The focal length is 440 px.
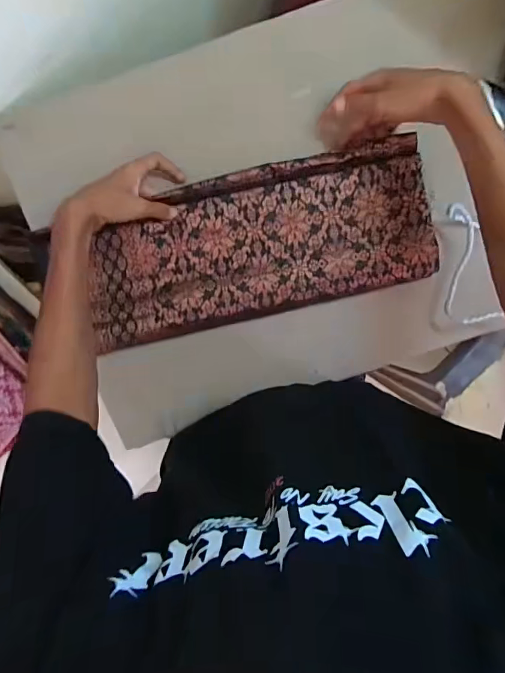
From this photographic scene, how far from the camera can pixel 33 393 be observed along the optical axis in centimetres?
39.9

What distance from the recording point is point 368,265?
0.562 m

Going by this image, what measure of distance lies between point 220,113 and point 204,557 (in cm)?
71.2

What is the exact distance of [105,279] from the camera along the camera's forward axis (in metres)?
0.578

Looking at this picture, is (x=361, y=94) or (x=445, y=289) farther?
(x=445, y=289)

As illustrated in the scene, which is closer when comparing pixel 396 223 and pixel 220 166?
pixel 396 223

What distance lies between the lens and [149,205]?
516 mm

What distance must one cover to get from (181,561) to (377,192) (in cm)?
46.8

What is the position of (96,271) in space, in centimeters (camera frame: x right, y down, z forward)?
(-20.3, -8.5, 57.1)

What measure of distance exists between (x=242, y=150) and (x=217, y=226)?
30.4 centimetres

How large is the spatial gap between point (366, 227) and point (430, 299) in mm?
133

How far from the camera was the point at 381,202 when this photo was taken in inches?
21.79

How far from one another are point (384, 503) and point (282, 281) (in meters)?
0.328

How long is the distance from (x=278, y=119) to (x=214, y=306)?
407 mm

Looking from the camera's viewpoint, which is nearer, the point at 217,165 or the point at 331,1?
the point at 331,1

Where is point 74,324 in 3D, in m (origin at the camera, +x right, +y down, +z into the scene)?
(-0.182, -0.012, 0.448)

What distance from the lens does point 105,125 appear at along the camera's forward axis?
0.688 meters

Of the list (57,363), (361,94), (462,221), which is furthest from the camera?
(462,221)

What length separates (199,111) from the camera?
2.464 ft

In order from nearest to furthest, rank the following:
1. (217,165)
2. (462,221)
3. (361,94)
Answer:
(361,94) → (462,221) → (217,165)

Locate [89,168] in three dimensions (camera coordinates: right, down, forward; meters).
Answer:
(-0.259, -0.267, 0.694)

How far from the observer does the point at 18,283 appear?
0.723m

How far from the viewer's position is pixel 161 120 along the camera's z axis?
29.14 inches
